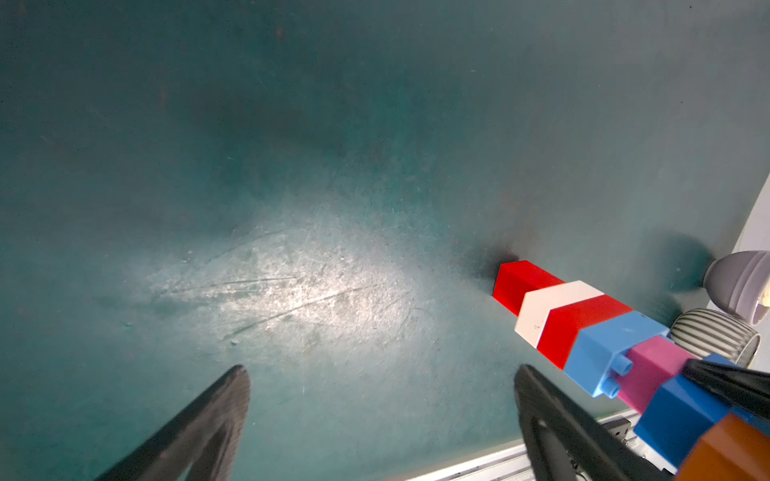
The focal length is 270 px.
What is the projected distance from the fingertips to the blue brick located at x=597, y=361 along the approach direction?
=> 4.4 cm
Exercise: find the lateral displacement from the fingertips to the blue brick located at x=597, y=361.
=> 12.4 cm right
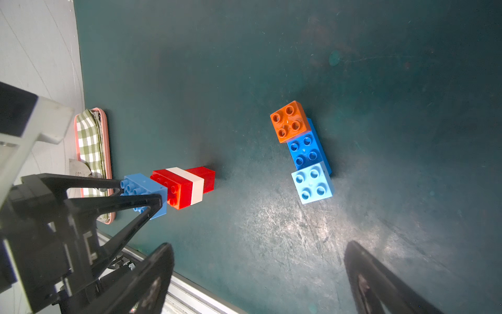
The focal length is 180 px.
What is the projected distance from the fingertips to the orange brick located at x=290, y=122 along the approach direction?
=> 11.7 cm
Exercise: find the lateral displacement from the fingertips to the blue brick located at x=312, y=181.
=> 5.9 cm right
